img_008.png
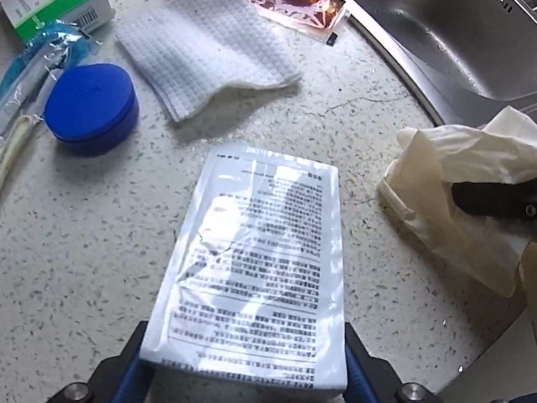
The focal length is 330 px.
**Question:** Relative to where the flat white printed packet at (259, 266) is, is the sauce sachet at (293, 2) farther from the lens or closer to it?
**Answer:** farther

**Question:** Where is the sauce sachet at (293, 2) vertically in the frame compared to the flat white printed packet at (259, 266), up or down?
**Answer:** up

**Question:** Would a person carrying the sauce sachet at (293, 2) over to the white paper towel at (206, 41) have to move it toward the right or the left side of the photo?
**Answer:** left

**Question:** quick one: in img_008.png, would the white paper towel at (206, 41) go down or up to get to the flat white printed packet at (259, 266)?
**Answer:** down

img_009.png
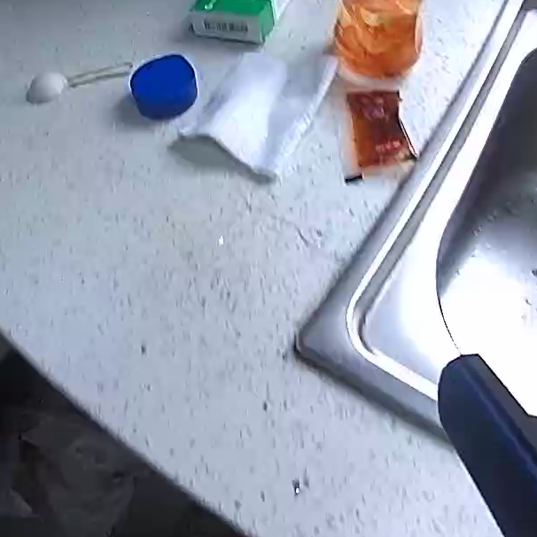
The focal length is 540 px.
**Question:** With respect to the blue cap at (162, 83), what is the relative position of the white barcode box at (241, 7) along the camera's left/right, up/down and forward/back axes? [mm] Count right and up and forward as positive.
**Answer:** (53, 66, 33)

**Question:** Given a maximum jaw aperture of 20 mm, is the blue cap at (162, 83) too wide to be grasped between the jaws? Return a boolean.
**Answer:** True

